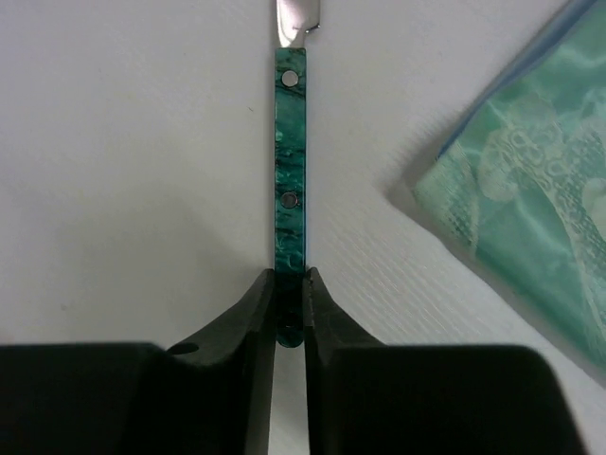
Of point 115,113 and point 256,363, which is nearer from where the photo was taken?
point 256,363

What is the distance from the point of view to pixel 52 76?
0.497 feet

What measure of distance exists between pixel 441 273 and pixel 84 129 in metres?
0.155

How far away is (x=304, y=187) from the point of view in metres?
0.143

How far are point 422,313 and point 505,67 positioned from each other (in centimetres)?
10.0

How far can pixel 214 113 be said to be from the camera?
14.9cm

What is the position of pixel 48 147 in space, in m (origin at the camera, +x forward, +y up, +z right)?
(0.153, 0.034, -0.106)

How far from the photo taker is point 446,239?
147mm

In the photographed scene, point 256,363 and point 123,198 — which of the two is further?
point 123,198

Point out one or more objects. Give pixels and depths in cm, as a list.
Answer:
- white dinner table [124,142]: 15.1 cm
- mat [530,218]: 14.0 cm
- green-handled knife [289,190]: 14.2 cm

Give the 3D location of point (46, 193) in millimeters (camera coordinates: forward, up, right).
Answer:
(153, 15, -107)

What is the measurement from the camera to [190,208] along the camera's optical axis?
151mm

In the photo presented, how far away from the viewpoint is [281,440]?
0.153 metres

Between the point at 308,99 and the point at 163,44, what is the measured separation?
6.2 centimetres

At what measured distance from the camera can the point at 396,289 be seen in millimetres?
148

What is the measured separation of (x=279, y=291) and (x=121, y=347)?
0.364 feet

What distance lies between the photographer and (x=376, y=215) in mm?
147
